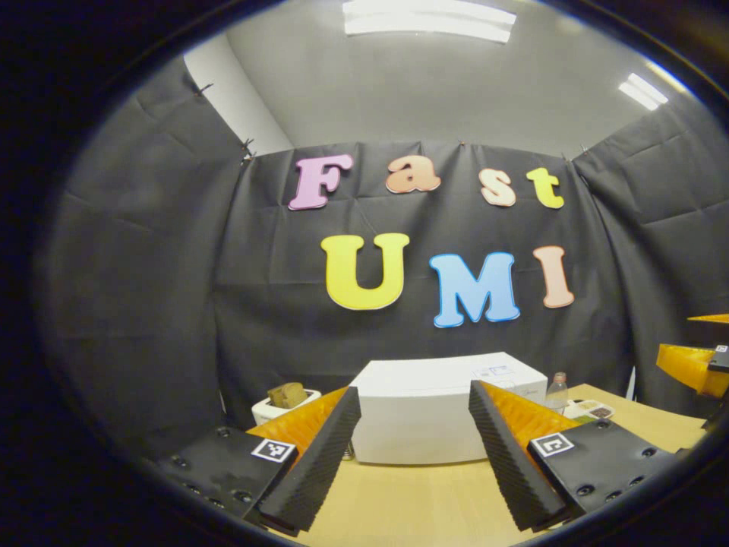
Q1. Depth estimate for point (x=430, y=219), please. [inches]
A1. 39.5 inches

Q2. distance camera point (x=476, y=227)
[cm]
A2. 96.6 centimeters

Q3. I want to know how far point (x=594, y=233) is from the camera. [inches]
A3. 32.2 inches

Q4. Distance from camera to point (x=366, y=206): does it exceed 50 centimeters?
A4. yep

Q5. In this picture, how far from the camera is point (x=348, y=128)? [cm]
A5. 232.4 centimeters

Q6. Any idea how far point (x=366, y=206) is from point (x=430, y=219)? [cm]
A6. 29.7 centimeters

